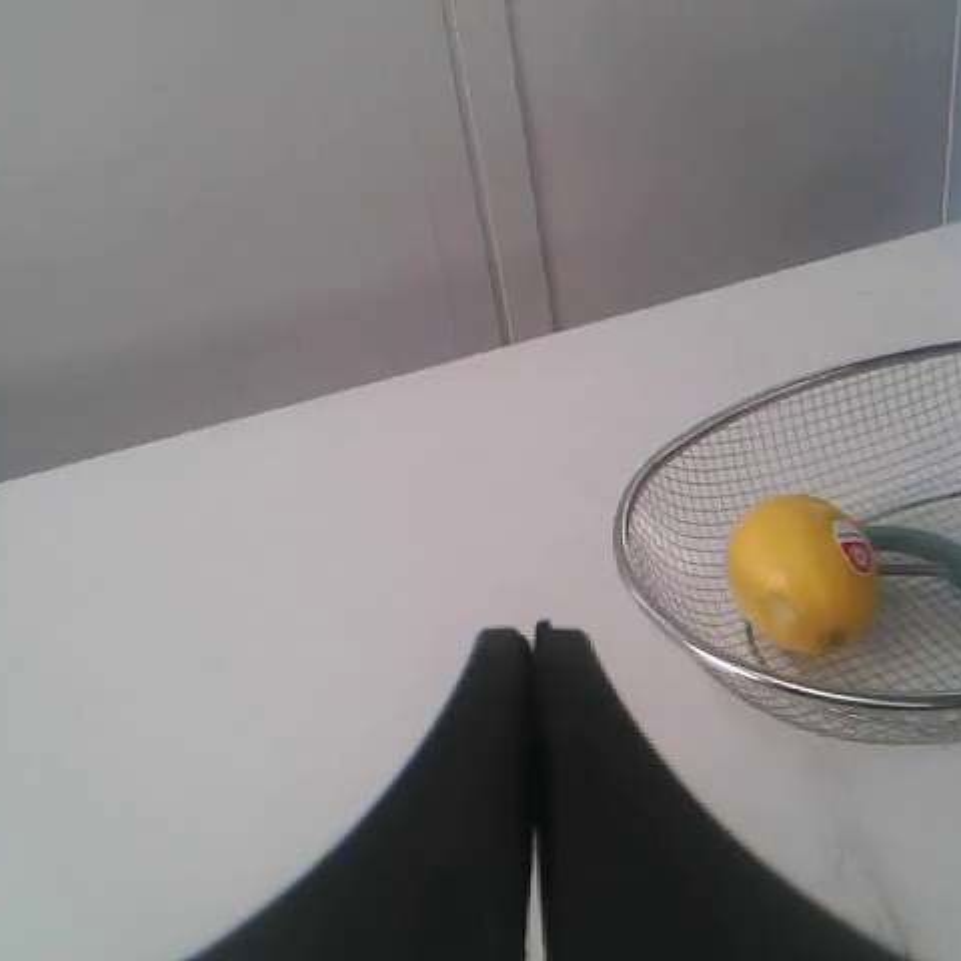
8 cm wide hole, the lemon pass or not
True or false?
True
